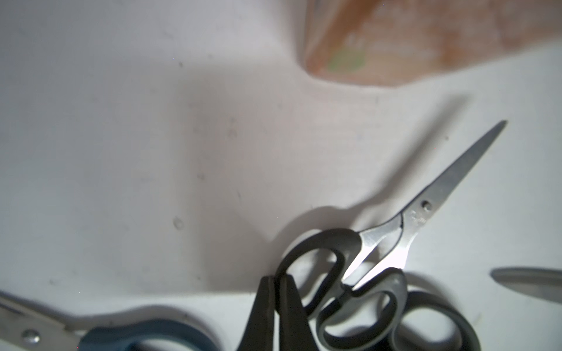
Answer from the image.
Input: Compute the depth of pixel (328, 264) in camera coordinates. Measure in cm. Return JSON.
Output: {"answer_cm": 9.8}
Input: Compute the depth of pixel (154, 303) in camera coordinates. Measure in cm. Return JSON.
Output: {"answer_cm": 9.8}
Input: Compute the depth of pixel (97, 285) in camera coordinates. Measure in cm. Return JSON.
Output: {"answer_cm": 9.4}
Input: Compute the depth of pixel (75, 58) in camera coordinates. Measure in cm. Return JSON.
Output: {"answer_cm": 7.4}
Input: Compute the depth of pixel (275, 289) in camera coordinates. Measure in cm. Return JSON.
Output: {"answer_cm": 9.4}
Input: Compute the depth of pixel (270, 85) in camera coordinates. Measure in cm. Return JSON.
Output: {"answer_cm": 7.9}
